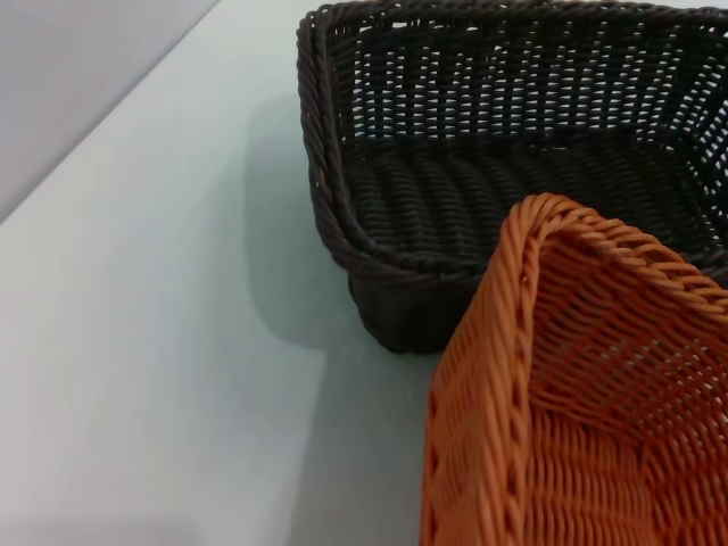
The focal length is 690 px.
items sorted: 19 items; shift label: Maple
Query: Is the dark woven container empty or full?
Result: It looks empty
Query: Tell me the distance from the viewpoint to the surface at <146, 71>. Roughly is fine.
Result: Approximately 20 in.
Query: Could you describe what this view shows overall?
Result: Two woven baskets sit on a pale, smooth surface, one black and one orange. The orange one is closer to the camera and partly overlaps the black one. Soft shadows fall across the surface to the left of them.
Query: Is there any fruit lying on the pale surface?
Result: No, there isn't
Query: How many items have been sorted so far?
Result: So far, 19 items have been sorted.
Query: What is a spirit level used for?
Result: It is used to check whether a surface is perfectly horizontal or vertical.
Query: How far away from the viewer does the orange basket @ <568, 386> sit? Roughly is fine.
Result: Approximately 14 in.
